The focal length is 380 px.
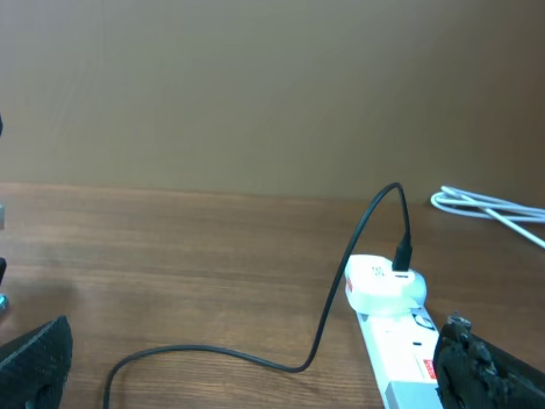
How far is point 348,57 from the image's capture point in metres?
0.558

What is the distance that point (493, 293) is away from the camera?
0.445 meters

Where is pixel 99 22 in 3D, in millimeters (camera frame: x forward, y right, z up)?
(518, -246, 258)

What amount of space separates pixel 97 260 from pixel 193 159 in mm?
241

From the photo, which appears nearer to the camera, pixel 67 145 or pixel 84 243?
pixel 84 243

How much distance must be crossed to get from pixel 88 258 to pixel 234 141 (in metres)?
0.283

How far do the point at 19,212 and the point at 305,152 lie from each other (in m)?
0.439

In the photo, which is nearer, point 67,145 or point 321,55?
point 321,55

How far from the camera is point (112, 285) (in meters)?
0.397

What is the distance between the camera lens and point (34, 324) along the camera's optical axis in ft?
1.101

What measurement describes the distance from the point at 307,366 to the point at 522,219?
49.0cm

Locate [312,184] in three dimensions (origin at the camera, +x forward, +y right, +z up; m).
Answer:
(0.645, 0.066, 0.035)

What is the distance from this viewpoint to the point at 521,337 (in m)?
0.380

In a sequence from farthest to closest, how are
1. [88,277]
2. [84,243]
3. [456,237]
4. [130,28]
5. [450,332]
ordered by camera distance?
[456,237] > [130,28] > [84,243] > [88,277] > [450,332]

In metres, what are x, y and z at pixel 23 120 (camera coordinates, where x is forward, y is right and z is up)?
(0.572, -0.393, 0.133)

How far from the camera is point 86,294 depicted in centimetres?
38.0

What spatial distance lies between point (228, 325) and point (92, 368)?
0.122 meters

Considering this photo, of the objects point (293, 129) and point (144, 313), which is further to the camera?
point (293, 129)

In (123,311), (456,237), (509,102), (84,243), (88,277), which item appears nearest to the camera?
(123,311)

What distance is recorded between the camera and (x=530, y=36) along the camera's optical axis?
55.8 cm

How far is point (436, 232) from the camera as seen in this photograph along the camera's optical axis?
1.872ft

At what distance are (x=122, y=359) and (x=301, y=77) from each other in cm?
44.5

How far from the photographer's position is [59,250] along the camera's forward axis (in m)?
0.447
